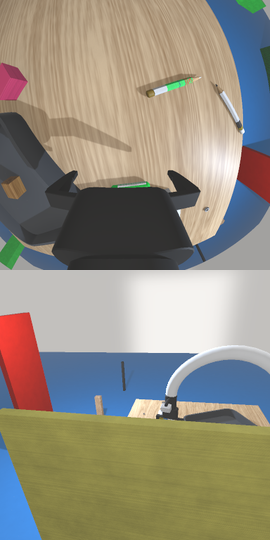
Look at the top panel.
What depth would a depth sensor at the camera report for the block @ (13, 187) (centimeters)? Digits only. 12.1
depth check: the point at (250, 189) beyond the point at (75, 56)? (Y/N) Y
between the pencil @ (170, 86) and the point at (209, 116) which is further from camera point at (209, 116)
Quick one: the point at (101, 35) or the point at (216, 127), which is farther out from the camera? point at (216, 127)
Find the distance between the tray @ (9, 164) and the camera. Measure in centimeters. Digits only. 13.7
